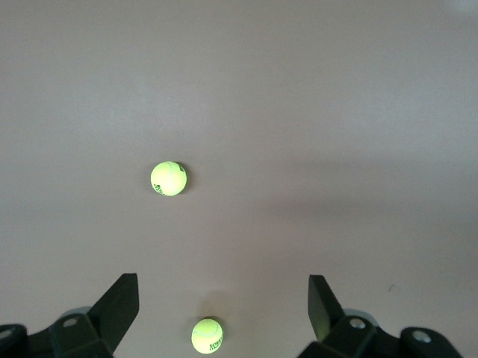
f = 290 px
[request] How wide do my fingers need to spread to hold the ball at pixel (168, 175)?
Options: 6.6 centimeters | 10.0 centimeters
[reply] 6.6 centimeters
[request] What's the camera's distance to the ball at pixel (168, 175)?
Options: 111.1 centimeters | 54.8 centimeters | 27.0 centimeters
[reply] 54.8 centimeters
